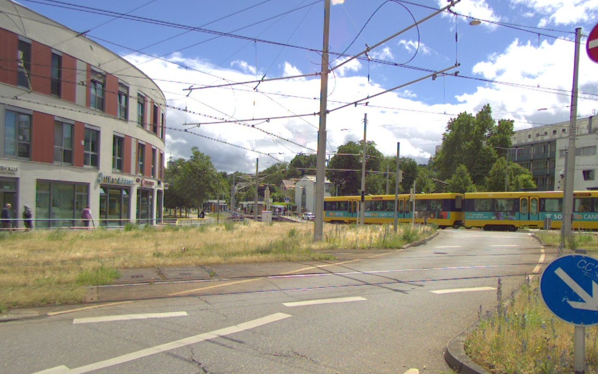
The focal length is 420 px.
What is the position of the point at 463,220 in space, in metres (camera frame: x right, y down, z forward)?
(16.11, 3.16, 42.32)

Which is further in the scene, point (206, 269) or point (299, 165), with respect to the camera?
point (299, 165)

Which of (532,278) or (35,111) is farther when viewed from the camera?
(35,111)

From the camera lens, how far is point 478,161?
76111 millimetres

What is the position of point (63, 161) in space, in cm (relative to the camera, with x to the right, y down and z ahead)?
(-1538, -163, 2691)

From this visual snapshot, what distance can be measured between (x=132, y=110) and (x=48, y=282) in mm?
29386

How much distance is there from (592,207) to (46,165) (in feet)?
135

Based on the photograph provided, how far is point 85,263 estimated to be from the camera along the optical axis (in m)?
9.11

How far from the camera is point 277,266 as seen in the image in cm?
1015

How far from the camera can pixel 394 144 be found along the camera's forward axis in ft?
65.9

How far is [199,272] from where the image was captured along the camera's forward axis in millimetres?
9027

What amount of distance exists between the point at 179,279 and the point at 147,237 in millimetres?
9038

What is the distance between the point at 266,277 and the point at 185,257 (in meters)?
3.43

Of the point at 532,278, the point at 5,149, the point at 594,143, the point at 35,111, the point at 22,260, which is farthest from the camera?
the point at 594,143

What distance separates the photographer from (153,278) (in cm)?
826

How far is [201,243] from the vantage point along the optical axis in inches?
556

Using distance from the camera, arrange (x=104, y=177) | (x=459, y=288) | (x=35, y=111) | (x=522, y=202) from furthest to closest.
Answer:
(x=522, y=202)
(x=104, y=177)
(x=35, y=111)
(x=459, y=288)

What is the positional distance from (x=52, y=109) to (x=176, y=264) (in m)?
21.3

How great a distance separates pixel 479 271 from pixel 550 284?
22.6 ft

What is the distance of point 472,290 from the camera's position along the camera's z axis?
7745 mm

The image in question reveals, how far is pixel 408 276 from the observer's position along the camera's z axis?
9.30 m

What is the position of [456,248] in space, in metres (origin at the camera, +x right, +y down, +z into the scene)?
(5.73, 2.17, 15.68)

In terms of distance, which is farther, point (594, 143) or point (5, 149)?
point (594, 143)
